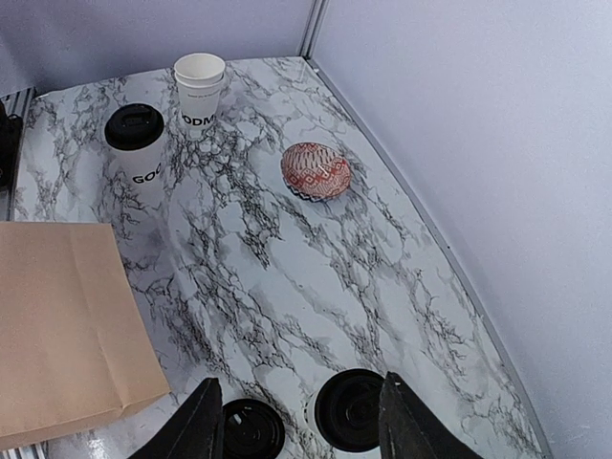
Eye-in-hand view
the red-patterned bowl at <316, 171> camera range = 58 cm
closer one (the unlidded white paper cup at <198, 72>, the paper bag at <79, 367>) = the paper bag
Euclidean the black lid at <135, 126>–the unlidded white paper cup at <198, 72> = 18 cm
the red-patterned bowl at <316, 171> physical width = 11 cm
